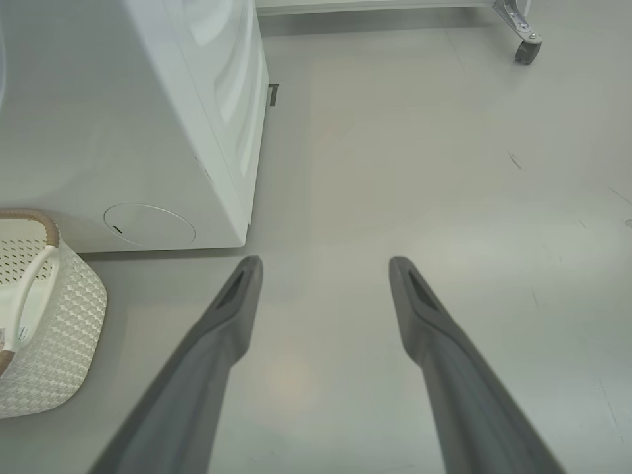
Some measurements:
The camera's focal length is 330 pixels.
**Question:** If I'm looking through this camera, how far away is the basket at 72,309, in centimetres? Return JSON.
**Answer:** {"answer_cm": 35.8}

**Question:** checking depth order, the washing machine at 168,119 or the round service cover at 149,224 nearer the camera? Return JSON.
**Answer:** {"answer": "washing machine"}

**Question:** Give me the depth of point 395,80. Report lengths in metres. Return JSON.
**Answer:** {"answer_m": 0.715}

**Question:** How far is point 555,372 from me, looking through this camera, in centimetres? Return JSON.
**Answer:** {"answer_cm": 36.8}

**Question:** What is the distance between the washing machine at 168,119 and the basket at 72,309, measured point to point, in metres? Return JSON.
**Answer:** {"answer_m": 0.255}

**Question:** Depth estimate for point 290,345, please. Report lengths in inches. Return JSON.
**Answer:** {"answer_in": 15.7}

